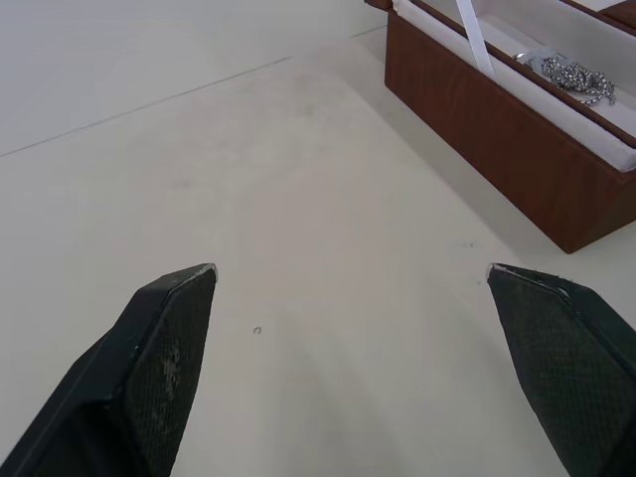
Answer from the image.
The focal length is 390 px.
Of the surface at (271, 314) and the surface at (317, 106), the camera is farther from the surface at (317, 106).
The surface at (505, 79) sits 18.1 cm from the camera.
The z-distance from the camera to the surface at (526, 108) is 17.5 cm.
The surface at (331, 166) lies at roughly 23.4 cm from the camera.
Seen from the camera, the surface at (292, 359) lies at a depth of 16.6 cm.
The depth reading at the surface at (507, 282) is 9.1 cm.
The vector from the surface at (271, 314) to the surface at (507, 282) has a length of 11.3 cm.
